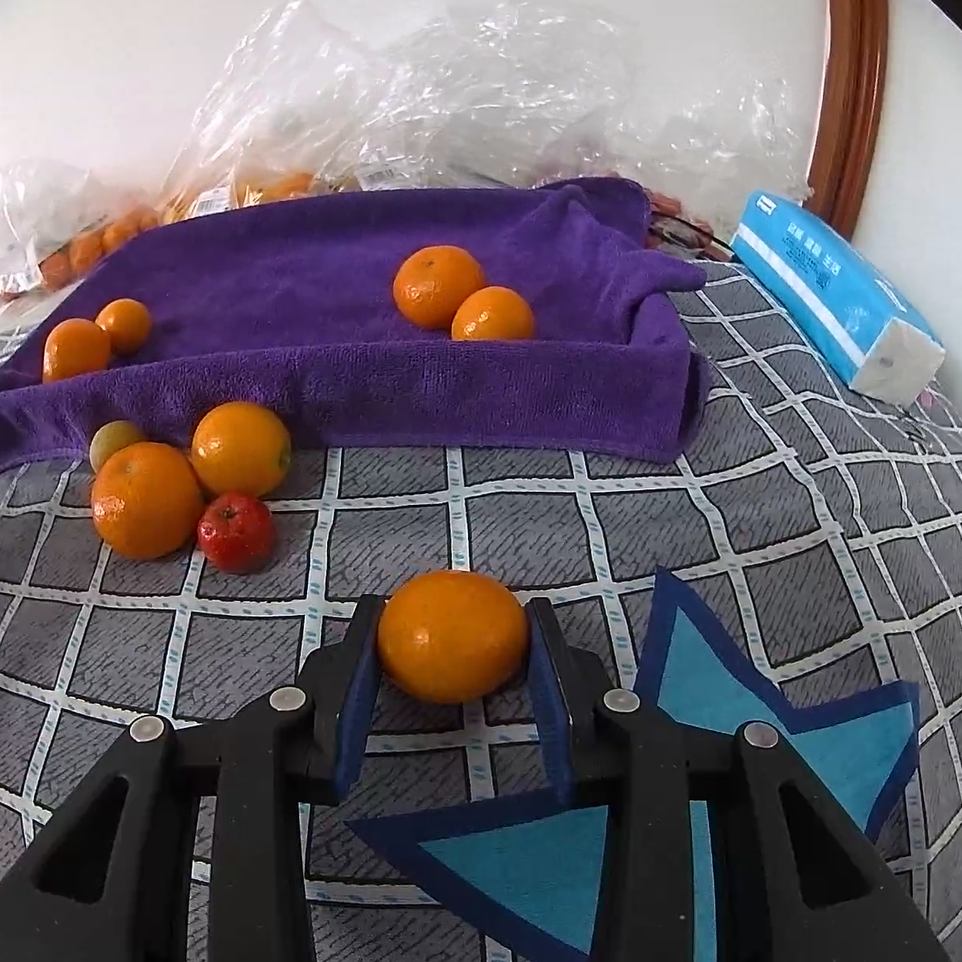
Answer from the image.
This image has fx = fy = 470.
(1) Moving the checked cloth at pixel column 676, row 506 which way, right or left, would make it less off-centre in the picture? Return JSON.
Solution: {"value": "left"}
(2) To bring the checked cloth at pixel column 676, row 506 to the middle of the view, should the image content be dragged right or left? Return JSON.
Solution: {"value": "left"}
